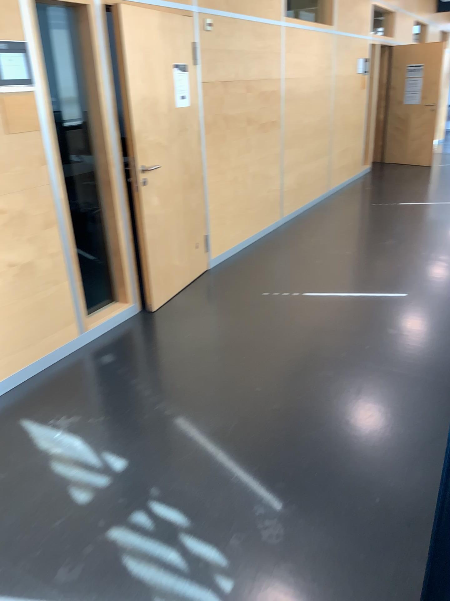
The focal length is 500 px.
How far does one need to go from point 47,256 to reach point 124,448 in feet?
4.14

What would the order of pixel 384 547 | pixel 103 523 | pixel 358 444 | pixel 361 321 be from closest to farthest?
1. pixel 384 547
2. pixel 103 523
3. pixel 358 444
4. pixel 361 321

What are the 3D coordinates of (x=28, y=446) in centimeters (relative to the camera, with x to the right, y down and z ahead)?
(-93, 72, 237)

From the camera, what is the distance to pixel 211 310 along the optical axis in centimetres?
371

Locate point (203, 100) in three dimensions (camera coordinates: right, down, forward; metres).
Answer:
(-0.17, -1.60, 4.15)

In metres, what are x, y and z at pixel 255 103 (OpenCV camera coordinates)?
(0.30, -1.81, 4.76)

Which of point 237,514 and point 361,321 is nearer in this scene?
point 237,514

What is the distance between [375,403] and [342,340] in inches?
27.4

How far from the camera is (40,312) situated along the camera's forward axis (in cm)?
296

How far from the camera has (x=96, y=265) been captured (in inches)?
136

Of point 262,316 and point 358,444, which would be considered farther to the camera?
point 262,316

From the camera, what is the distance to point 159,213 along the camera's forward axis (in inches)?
147

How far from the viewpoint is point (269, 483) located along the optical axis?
2082 millimetres

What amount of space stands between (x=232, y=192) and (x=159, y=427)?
2.83m

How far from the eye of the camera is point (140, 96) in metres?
3.36

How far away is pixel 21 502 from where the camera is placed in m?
2.05

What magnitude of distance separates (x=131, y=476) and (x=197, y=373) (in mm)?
856

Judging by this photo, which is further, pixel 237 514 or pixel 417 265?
pixel 417 265

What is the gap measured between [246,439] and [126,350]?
1.17 metres

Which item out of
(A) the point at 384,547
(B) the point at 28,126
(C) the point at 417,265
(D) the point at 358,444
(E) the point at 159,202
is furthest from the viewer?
(C) the point at 417,265

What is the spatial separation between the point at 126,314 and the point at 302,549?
2.24 m

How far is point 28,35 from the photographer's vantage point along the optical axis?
257 cm

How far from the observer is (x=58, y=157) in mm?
2877
